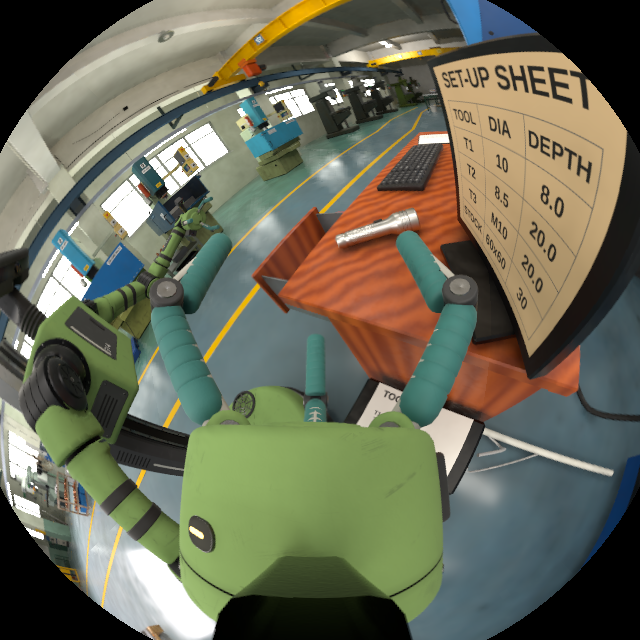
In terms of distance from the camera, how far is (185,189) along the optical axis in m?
2.84

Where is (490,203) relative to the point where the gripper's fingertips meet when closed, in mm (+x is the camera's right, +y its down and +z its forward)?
(200, -110, 43)

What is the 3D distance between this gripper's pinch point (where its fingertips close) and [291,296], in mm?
280

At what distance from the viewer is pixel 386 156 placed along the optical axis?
254.0cm

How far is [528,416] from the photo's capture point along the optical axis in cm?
53.2

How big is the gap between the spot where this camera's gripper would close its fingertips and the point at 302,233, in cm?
61.1

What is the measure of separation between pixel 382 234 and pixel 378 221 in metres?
0.03

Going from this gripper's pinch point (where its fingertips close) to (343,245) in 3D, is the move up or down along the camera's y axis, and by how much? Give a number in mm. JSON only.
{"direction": "up", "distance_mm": 120}

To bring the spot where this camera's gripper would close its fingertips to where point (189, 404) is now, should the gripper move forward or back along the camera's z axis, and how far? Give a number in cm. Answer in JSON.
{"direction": "back", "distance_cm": 7.5}

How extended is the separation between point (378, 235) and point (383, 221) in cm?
2.9

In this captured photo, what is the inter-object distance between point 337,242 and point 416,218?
0.16 meters

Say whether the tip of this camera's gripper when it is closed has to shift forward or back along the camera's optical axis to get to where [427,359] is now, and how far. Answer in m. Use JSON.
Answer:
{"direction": "back", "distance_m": 0.067}

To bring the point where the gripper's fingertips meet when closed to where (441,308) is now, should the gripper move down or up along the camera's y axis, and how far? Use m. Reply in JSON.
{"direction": "down", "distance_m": 0.020}

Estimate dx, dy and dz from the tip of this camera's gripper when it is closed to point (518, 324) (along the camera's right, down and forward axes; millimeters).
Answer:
(222, 29, 42)

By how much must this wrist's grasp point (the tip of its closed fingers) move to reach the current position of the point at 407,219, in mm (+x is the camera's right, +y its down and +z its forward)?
(159, -155, 209)

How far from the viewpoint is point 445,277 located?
0.240 feet

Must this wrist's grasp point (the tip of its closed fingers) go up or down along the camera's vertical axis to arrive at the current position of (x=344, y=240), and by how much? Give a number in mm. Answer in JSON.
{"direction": "up", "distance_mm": 128}

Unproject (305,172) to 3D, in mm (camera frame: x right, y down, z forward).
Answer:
(-277, -2820, 3496)

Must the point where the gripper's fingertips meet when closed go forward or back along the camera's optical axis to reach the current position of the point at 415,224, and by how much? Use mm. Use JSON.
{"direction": "forward", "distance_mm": 210}

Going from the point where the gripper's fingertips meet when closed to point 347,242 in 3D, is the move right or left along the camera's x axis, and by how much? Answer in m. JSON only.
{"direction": "right", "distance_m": 0.056}
